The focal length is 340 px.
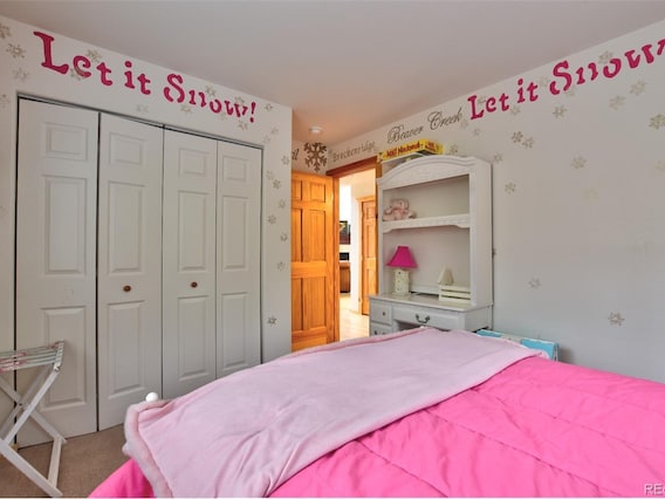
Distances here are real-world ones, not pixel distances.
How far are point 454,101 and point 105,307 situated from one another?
9.85ft

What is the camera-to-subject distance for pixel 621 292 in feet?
6.37

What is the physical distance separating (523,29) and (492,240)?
1.36 meters

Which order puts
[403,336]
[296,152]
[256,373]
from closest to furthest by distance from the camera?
[256,373] → [403,336] → [296,152]

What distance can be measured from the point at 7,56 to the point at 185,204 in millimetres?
1187

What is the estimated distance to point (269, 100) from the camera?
114 inches

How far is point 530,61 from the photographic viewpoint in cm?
223

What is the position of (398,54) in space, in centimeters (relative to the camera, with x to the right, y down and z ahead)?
(43, -126, 218)

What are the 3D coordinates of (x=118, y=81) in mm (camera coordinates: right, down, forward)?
(-1391, -1096, 2277)

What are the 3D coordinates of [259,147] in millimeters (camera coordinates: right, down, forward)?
(-619, -872, 2925)

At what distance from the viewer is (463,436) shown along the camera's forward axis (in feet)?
2.81

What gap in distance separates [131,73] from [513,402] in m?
2.82

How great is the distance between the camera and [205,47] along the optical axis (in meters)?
2.18

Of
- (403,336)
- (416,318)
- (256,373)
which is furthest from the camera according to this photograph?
(416,318)

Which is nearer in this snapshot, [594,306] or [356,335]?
[594,306]

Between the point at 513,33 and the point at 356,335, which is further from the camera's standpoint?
the point at 356,335

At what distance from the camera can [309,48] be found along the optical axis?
2152 millimetres

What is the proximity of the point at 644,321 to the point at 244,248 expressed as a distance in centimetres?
271

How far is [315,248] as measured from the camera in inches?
153

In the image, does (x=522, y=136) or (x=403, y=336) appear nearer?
(x=403, y=336)

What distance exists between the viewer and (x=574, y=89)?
2.13m

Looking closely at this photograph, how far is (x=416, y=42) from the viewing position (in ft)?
6.73

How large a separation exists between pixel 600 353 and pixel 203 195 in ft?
9.45
